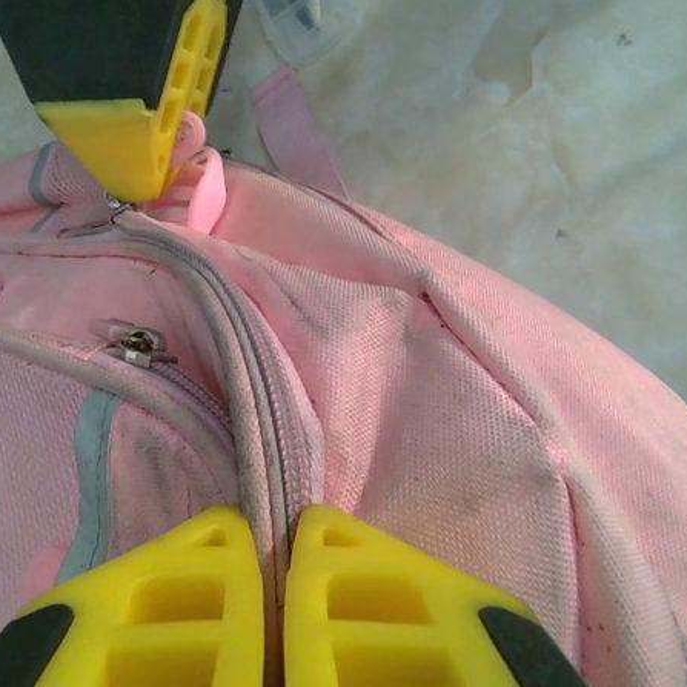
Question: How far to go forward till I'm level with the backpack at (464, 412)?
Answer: About 0.027 m.

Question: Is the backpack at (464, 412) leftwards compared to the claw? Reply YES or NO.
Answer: NO.

